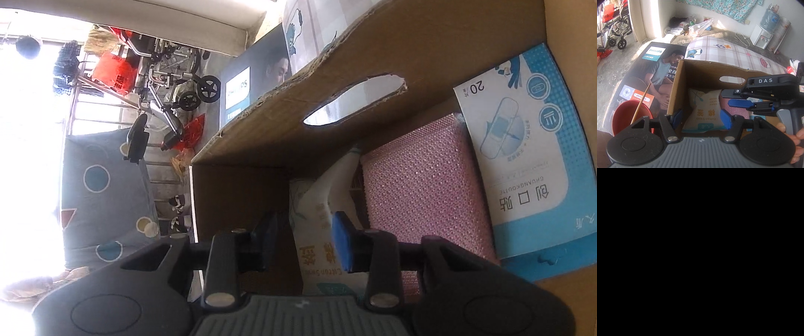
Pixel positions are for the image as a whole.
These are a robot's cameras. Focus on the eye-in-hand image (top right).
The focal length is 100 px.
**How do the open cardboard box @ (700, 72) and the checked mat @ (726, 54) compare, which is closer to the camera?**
The open cardboard box.

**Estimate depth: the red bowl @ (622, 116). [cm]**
Approx. 22.7 centimeters.

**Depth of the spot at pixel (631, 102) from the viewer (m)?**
Approx. 0.234 meters.

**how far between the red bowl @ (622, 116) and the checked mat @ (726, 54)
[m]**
Approx. 0.489 meters.

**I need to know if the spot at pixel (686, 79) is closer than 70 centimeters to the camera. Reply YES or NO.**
YES.

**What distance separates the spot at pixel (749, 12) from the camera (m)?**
Approx. 1.082 meters.

